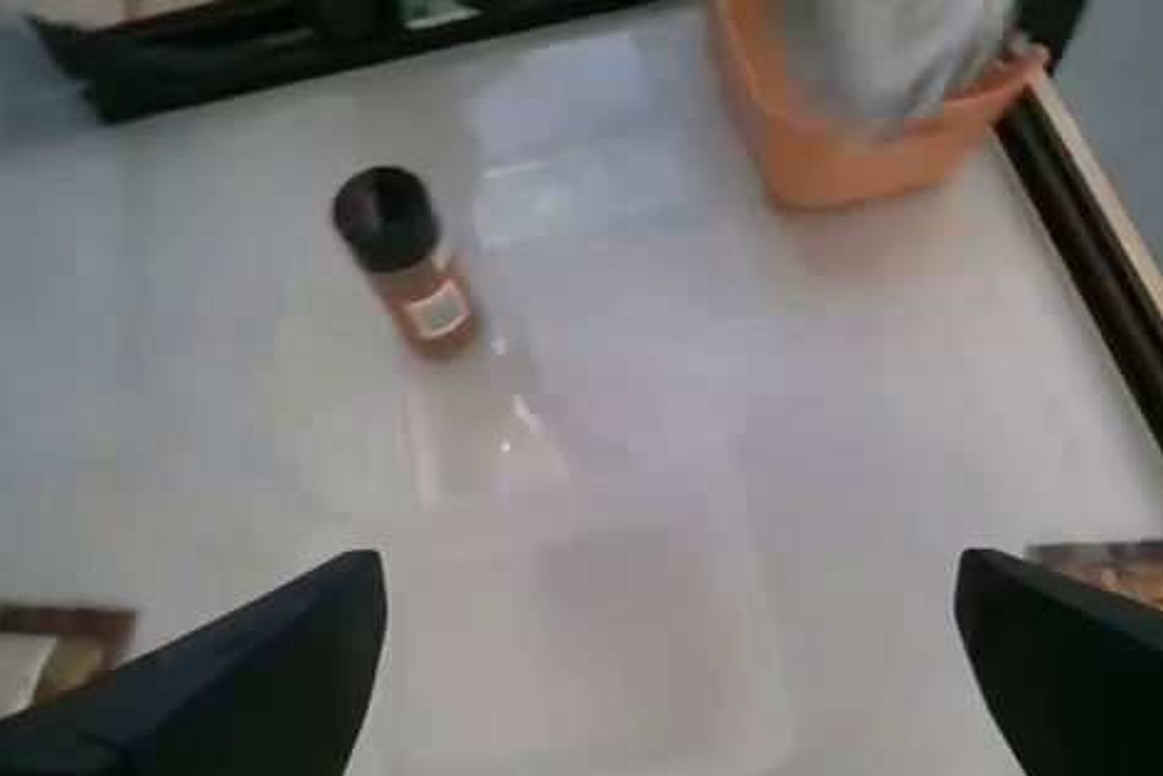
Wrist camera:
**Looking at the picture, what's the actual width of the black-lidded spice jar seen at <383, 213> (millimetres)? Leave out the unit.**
39

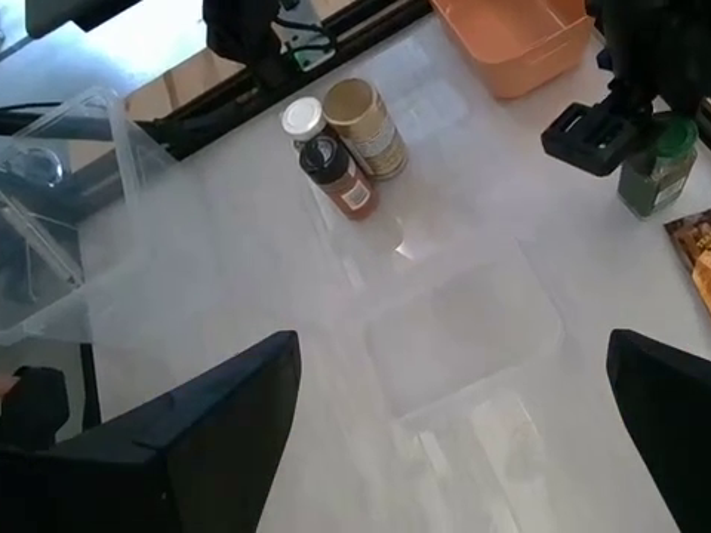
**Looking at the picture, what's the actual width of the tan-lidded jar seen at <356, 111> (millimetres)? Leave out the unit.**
50

